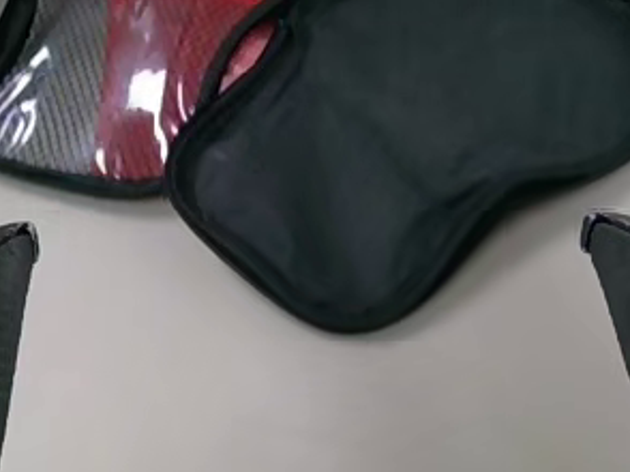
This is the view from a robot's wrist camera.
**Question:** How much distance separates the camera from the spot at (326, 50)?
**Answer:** Looking through the camera, the spot at (326, 50) is about 38 centimeters away.

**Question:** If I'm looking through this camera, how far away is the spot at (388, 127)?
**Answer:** The spot at (388, 127) has a depth from the camera of 36 centimeters.

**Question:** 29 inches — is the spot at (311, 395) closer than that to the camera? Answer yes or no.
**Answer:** yes

